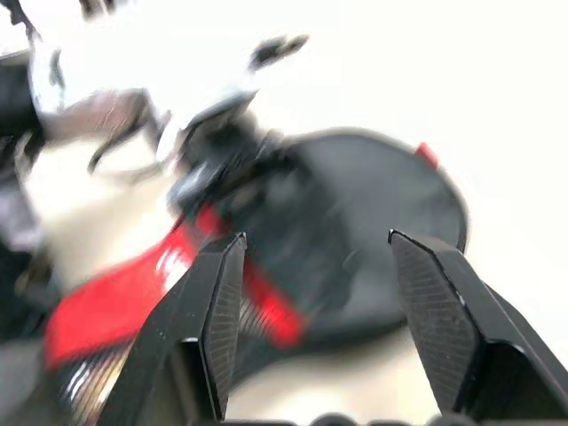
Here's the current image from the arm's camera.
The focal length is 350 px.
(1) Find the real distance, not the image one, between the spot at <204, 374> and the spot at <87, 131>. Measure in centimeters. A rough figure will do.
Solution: 25
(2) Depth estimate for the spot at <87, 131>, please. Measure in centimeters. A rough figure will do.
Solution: 26
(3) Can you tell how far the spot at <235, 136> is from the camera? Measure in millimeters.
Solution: 223
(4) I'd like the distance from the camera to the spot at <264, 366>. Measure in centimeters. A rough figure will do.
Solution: 19
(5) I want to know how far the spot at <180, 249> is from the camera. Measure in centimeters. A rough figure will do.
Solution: 22
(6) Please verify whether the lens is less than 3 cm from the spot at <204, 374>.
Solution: no
